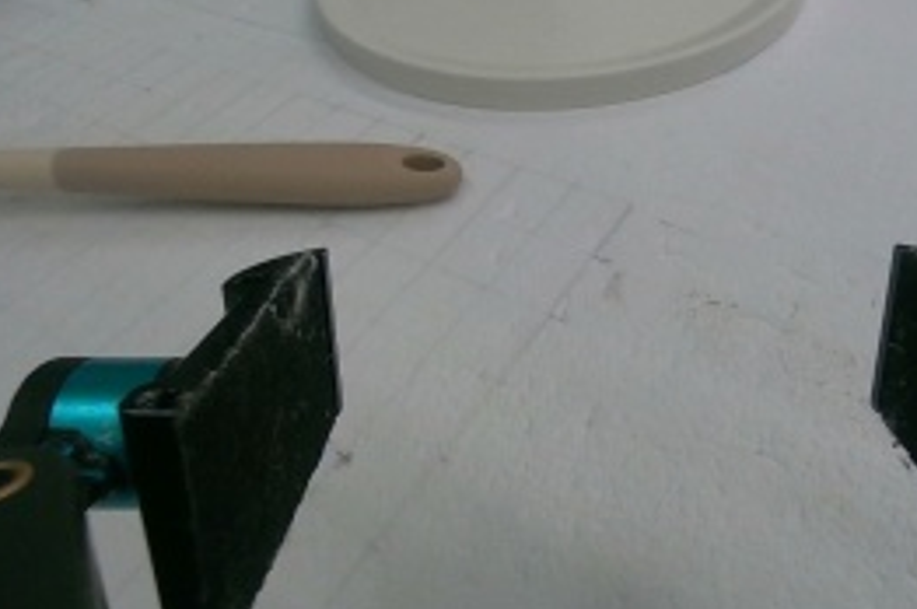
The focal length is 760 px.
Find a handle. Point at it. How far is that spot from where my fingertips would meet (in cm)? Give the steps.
Where the fingertips would meet: pixel (587, 309), depth ≈ 11.2 cm
Handle: pixel (257, 173), depth ≈ 22.6 cm
Forward = object depth − fingertip depth = 22.6 − 11.2 = 11.4 cm
Right of the fingertips ≈ -8.9 cm
Down from the fingertips ≈ -3.4 cm
Distance = √(forward² + right² + down²) = √(11.4² + (-8.9)² + (-3.4)²) = 14.9 cm
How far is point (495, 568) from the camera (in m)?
0.150
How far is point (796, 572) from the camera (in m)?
0.146
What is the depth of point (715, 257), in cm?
20.5
